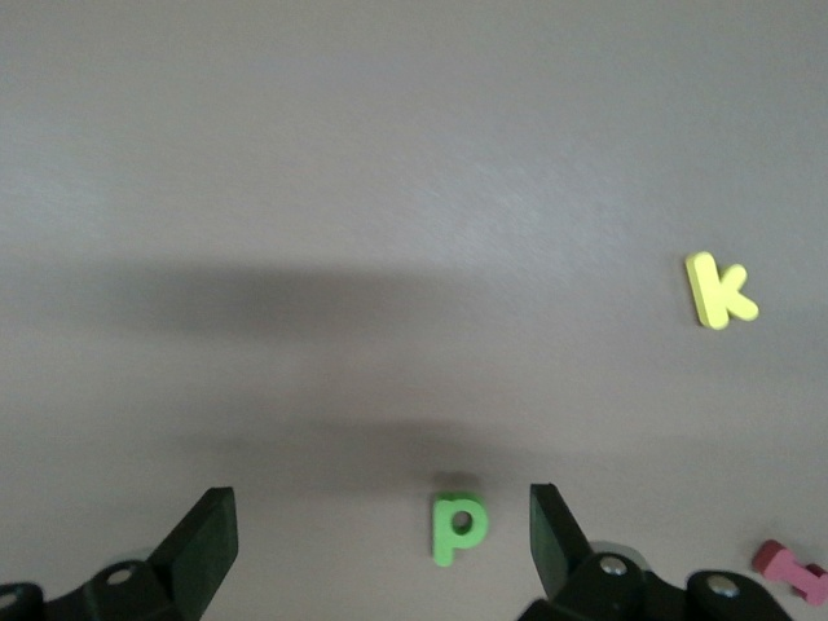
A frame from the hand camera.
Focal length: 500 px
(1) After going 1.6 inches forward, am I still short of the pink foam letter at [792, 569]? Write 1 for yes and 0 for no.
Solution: 1
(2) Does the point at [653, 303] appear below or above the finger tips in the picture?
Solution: above
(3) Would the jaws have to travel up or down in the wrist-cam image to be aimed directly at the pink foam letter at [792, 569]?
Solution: down
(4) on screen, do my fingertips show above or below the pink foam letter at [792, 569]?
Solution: above
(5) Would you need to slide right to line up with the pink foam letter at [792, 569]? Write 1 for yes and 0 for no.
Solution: 1
